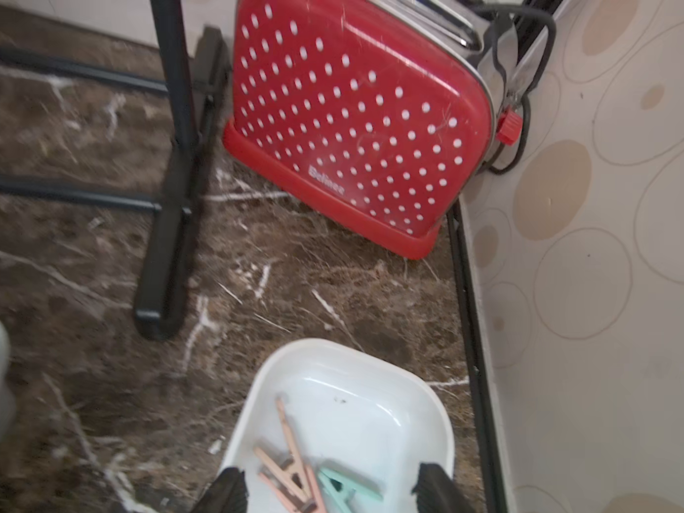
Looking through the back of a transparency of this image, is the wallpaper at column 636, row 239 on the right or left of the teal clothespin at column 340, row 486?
Left.
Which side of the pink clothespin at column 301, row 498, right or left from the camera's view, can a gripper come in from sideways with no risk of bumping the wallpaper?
Left.
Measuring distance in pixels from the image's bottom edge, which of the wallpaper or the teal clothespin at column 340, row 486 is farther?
The wallpaper.
